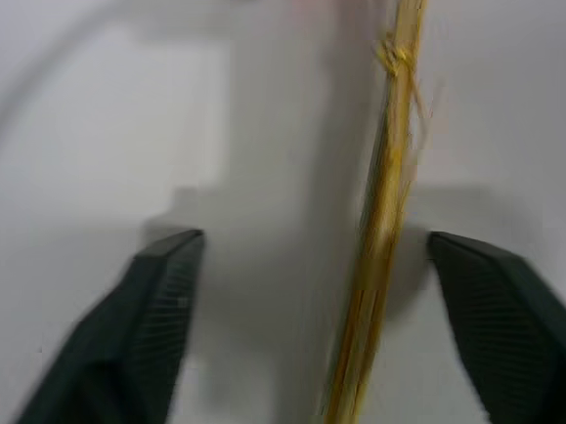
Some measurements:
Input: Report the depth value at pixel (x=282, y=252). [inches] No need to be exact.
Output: About 4 in
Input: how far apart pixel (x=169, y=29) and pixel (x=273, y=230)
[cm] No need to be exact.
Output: About 7 cm
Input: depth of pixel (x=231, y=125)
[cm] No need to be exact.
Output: About 12 cm
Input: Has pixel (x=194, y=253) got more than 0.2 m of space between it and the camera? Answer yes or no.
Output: No
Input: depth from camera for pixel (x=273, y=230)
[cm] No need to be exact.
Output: About 11 cm
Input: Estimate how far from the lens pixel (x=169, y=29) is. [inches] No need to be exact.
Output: About 5 in
